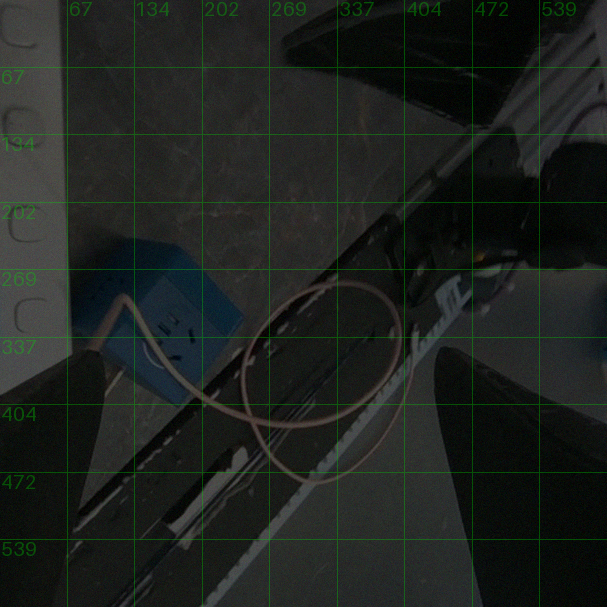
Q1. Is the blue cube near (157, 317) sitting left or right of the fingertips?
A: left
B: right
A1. A: left

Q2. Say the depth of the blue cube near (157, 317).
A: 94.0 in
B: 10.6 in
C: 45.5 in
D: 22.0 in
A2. B: 10.6 in

